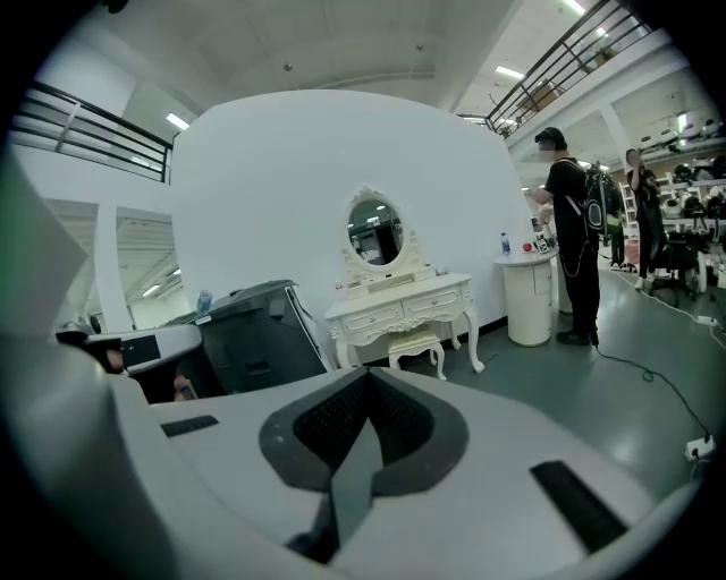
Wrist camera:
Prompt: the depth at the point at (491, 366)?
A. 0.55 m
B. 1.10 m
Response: B

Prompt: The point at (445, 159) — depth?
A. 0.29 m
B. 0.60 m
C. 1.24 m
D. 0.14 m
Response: C

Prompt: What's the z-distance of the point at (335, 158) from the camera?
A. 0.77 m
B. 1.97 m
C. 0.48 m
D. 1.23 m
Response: D

